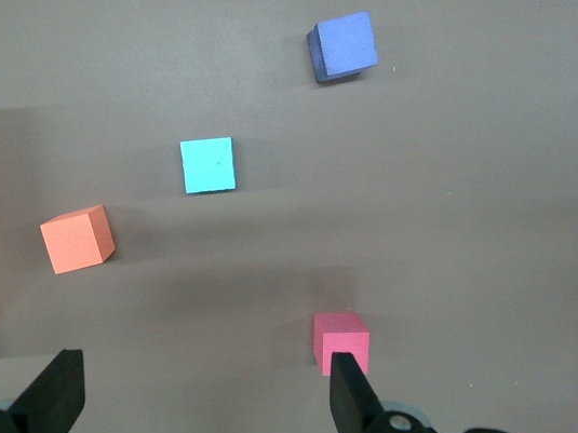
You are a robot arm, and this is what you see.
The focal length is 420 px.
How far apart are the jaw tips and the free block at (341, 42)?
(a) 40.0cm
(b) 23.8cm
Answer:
(a)
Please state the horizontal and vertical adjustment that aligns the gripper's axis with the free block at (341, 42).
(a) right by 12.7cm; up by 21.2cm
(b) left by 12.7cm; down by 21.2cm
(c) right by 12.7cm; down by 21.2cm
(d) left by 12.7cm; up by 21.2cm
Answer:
(a)
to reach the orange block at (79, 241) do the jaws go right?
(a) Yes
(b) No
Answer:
(b)
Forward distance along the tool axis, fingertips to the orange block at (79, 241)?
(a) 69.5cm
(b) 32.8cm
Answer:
(b)
